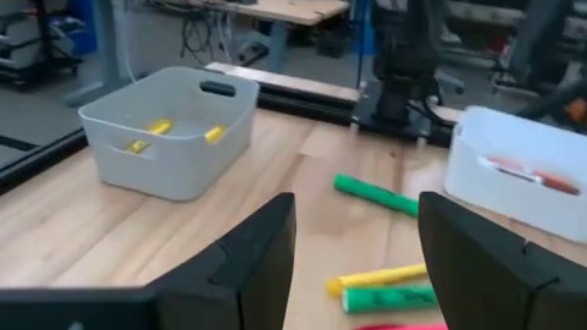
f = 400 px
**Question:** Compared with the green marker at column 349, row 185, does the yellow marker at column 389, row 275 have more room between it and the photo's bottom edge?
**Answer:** No

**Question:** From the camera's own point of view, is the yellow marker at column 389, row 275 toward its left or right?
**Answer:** Right

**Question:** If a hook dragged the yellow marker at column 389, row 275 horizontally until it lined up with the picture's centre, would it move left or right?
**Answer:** Left

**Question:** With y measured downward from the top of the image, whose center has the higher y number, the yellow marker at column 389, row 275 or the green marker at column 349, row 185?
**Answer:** The yellow marker

